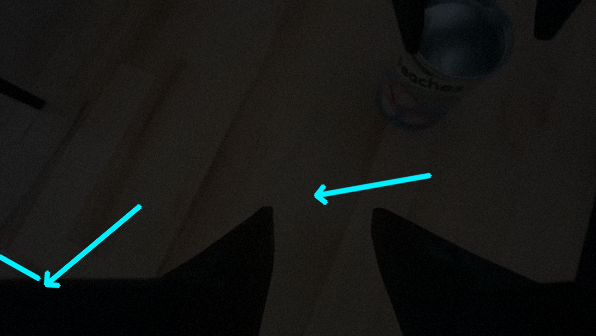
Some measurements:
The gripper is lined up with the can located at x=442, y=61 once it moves 3.4 inches to the right and 2.2 inches up.
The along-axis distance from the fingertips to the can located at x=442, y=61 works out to 4.6 inches.
